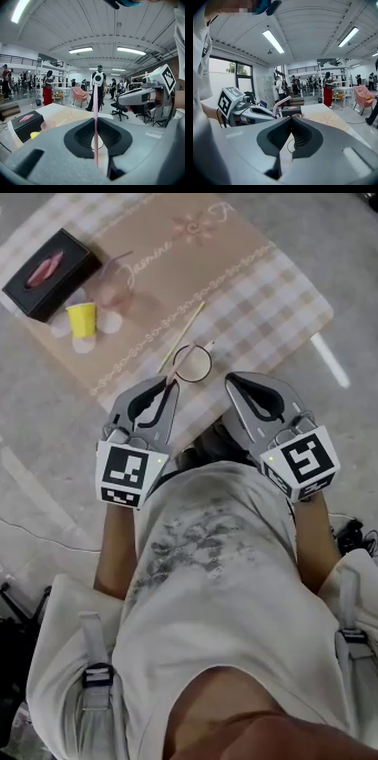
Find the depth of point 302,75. about 4.33 m
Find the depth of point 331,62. about 4.26 m
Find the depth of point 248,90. about 2.73 m
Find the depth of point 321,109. about 0.58 m
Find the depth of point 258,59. about 2.79 m
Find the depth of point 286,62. about 3.40 m
